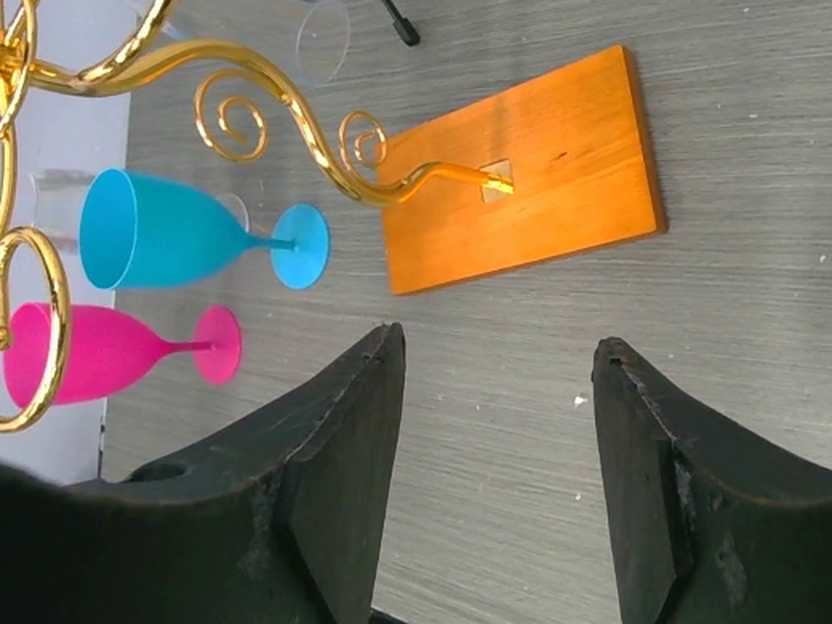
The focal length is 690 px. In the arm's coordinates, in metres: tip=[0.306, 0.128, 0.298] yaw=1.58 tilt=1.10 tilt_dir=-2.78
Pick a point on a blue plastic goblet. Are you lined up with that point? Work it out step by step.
Blue plastic goblet: at (164, 237)
Going straight down, the gripper lands at: (786, 342)
Error right in the image ≈ -0.362 m
Error up in the image ≈ 0.066 m
Image right, in the arm's axes = (cos(yaw), sin(yaw)) = (cos(1.58), sin(1.58)) = (-0.009, 1.000)
Image up, in the arm's axes = (-sin(yaw), cos(yaw)) = (-1.000, -0.009)
Move = error right · image right + error up · image up = -0.362 · (-0.009, 1.000) + 0.066 · (-1.000, -0.009) = (-0.063, -0.363) m
Goal = tip + move = (0.306, 0.128) + (-0.063, -0.363) = (0.243, -0.235) m
Length of the move = √((-0.063)² + (-0.363)²) = 0.368 m
Lined up (within 0.02 m)? 0.368 ≥ 0.02, so no
